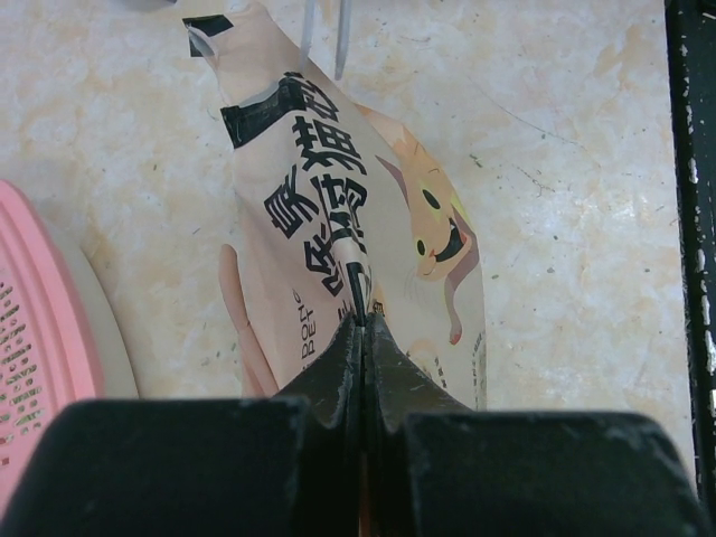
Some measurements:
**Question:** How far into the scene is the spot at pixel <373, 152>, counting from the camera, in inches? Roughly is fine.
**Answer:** Its depth is about 7 in.

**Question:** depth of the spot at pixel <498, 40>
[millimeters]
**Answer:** The camera is 345 mm from the spot at pixel <498, 40>.

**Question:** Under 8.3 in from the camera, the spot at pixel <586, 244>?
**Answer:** No.

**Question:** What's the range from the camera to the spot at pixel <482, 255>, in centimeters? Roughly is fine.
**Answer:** The depth is 32 cm.

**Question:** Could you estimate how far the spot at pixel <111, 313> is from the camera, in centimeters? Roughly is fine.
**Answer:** I'd say 34 cm.

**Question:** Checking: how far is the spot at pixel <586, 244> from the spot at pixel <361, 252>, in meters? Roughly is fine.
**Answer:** About 0.23 m.

